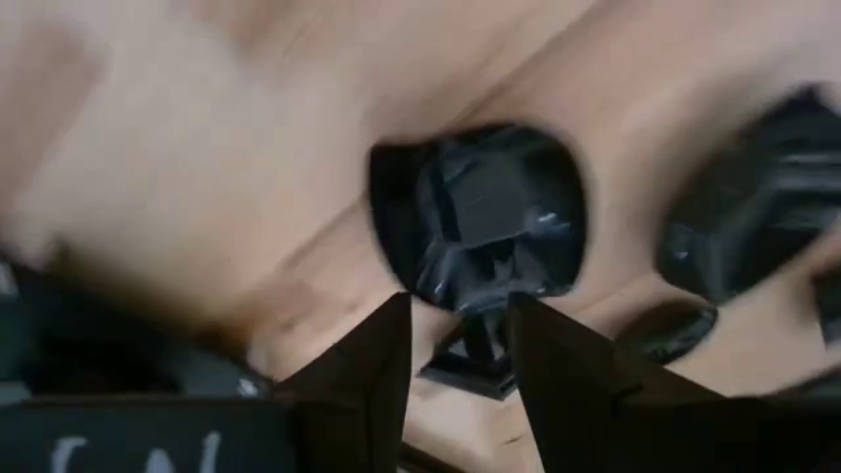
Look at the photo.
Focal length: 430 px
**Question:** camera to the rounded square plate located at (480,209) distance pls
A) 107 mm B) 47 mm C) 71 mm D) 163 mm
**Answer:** D

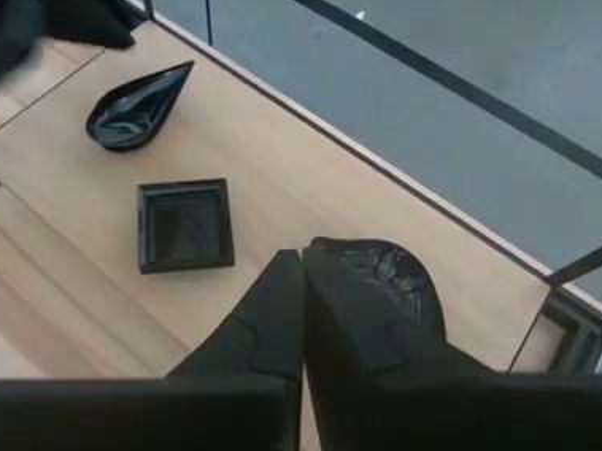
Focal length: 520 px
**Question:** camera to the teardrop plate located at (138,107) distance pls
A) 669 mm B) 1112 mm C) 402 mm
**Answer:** C

